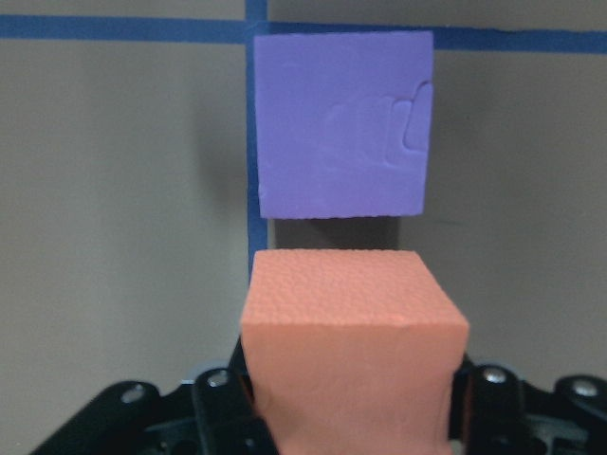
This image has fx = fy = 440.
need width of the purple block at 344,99 5.9 centimeters
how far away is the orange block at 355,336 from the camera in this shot 11.7 centimeters
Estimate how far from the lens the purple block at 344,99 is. 14.8 centimeters
